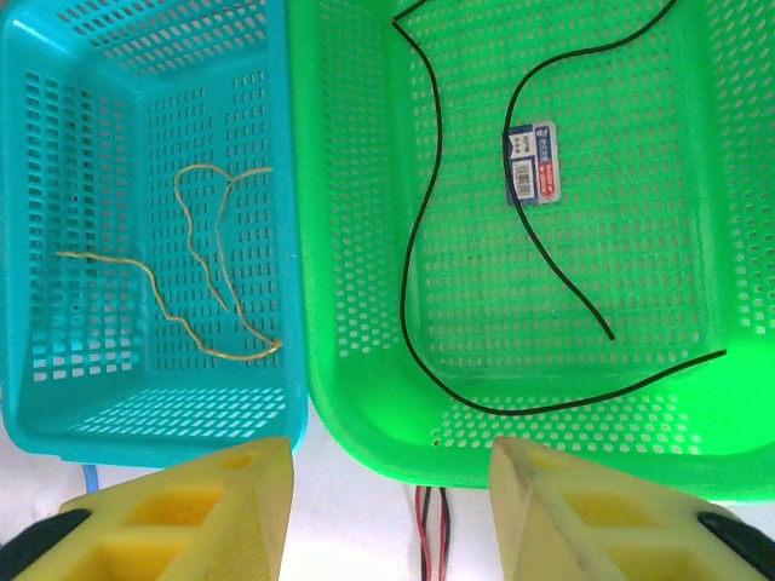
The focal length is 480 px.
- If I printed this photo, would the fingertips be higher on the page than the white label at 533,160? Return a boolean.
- False
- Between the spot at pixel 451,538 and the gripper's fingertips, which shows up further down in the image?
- The spot at pixel 451,538
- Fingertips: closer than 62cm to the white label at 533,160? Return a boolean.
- True
